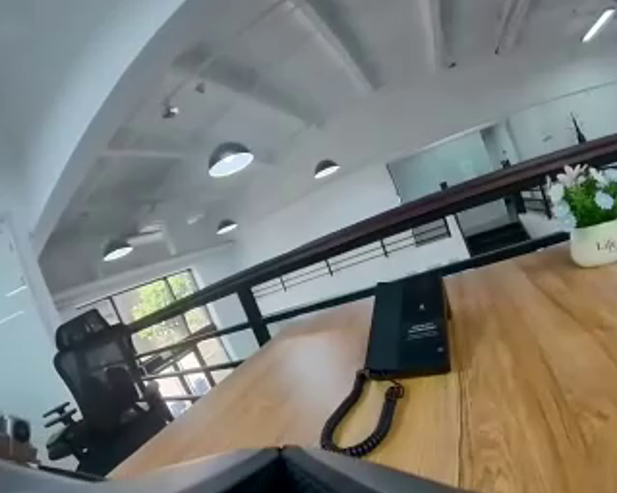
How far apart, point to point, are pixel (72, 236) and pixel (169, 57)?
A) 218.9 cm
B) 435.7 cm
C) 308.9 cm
B) 435.7 cm
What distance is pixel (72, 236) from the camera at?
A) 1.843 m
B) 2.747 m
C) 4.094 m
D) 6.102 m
C) 4.094 m
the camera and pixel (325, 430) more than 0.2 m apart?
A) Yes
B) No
A) Yes
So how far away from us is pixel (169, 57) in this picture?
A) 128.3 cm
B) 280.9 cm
A) 128.3 cm
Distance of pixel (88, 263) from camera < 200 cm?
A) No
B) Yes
A) No
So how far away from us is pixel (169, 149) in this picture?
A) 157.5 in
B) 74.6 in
A) 157.5 in
